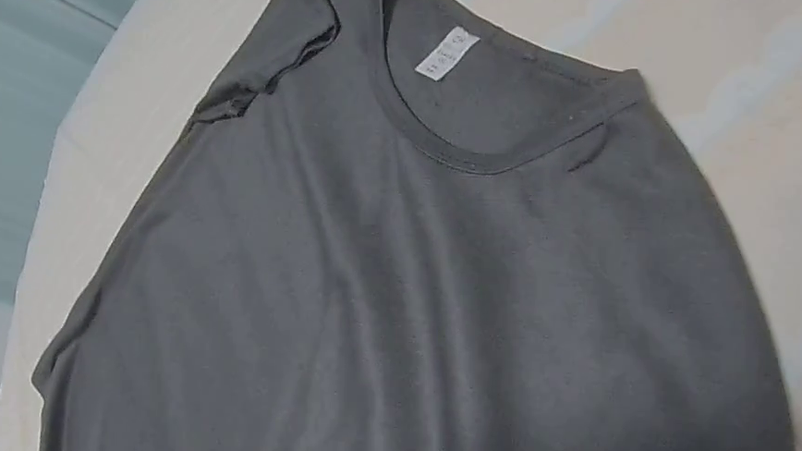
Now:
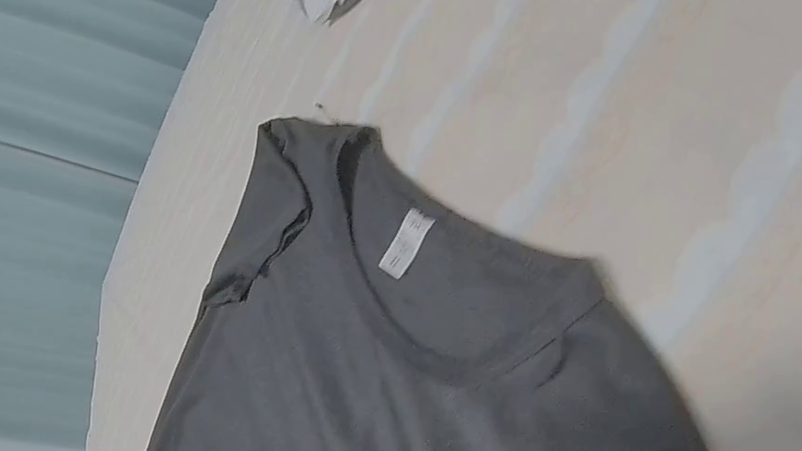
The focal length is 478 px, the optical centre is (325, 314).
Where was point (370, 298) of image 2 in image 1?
[397, 101]
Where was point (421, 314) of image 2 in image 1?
[451, 115]
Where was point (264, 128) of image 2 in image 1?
out of view
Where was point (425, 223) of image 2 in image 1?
[470, 38]
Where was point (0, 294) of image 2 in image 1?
out of view
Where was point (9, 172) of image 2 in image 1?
out of view
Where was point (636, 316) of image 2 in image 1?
[671, 123]
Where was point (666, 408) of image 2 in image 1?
[694, 194]
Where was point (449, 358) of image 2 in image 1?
[478, 150]
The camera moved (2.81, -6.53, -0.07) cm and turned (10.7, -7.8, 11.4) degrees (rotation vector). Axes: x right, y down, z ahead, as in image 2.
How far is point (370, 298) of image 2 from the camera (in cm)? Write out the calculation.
Same point in image 1: (397, 101)
Lens distortion: too large to triangulate
Estimated depth ≈ 24.4 cm
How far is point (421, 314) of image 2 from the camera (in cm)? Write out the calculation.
Same point in image 1: (451, 115)
Lens distortion: too large to triangulate
Estimated depth ≈ 21.4 cm
